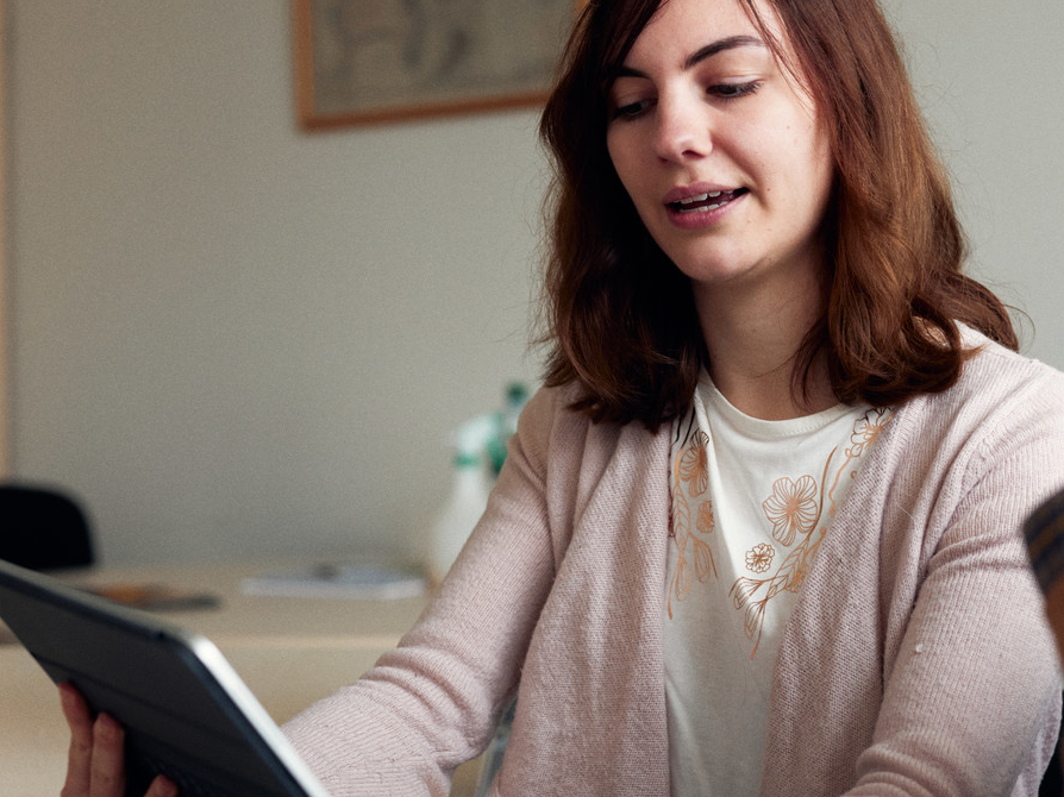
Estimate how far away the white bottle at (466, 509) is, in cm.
242.6
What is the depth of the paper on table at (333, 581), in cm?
240.8
